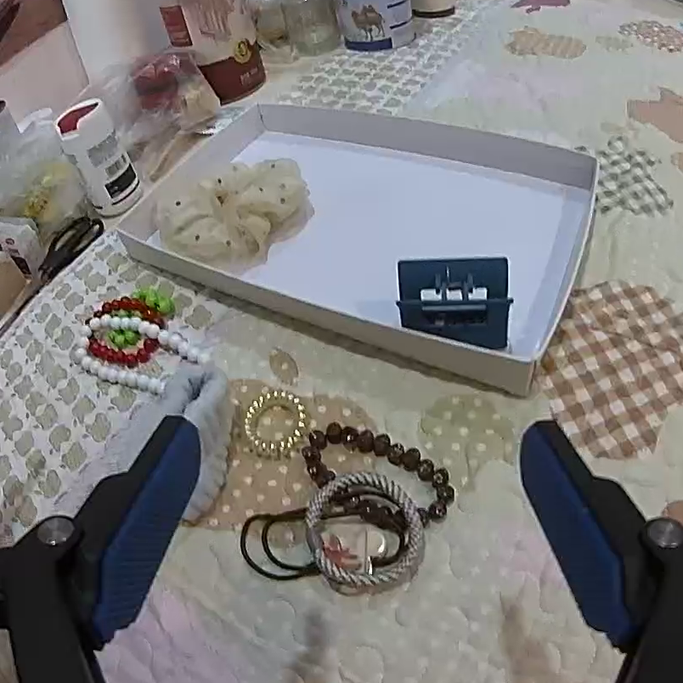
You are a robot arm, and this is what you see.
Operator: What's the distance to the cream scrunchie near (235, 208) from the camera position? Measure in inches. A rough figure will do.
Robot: The camera is separated from the cream scrunchie near (235, 208) by 15 in.
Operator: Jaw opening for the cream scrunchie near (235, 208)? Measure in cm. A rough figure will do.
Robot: To fit around the cream scrunchie near (235, 208), the fingers should spread 12 cm.
